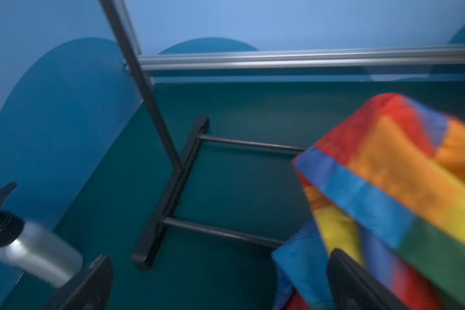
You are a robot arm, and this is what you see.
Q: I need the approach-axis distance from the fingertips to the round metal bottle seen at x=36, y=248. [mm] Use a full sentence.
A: The forward distance from the fingertips along the gripper's pointing direction to the round metal bottle seen at x=36, y=248 is 110 millimeters.
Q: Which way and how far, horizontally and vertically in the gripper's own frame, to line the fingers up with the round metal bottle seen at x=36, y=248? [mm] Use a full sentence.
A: The sideways and vertical offset from the gripper's axis to the round metal bottle seen at x=36, y=248 is 218 millimeters left and 145 millimeters down.
